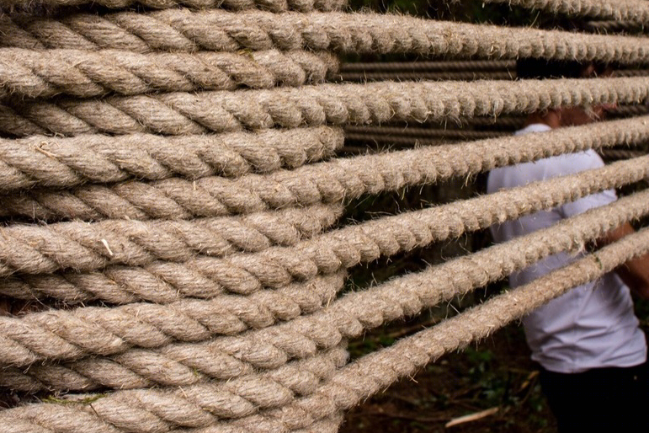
In camera coordinates, the white t-shirt has a depth of 2.6 meters.
